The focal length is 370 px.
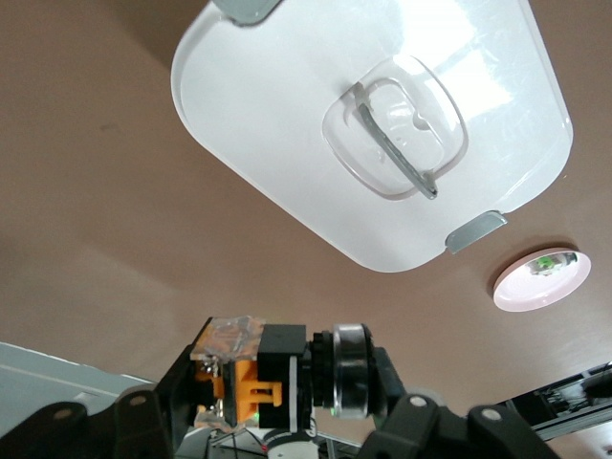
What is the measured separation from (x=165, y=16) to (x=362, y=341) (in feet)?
1.213

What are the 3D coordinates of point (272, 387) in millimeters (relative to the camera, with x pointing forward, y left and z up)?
(126, 13, -53)

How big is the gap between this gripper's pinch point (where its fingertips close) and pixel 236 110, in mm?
191

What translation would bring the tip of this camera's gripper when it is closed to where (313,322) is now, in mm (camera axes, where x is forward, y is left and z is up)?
(587, -19, -118)

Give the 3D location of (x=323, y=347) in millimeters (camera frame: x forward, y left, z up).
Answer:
(135, -5, -41)

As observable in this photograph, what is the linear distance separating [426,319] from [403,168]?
58.4cm

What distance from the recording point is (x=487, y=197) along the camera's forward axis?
0.362m

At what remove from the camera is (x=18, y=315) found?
62.6 cm

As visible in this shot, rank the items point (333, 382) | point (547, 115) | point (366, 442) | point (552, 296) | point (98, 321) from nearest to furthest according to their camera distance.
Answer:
point (366, 442) < point (333, 382) < point (547, 115) < point (98, 321) < point (552, 296)

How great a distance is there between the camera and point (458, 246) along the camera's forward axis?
0.399m

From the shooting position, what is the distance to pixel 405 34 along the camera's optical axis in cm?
25.0

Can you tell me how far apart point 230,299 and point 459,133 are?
19.22 inches

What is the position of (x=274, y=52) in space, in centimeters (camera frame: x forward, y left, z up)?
(24.6, 2.3, 12.1)

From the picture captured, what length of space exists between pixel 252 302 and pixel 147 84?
411mm

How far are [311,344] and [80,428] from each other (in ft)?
0.244

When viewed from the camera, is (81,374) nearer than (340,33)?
No

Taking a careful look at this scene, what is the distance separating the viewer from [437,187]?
13.65 inches

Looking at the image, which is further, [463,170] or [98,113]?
[98,113]

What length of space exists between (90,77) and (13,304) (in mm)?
442

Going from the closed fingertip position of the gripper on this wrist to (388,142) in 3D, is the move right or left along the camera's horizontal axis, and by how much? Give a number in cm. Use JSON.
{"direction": "right", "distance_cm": 7.2}

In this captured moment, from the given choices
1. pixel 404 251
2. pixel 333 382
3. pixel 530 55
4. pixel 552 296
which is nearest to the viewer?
pixel 333 382

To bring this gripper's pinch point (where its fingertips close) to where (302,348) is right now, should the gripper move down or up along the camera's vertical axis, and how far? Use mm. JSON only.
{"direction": "up", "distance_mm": 22}

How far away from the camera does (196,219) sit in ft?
1.746

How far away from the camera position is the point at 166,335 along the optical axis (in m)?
0.718

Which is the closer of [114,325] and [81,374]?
[114,325]

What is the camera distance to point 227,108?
0.269m

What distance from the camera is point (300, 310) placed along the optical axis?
71.4 cm
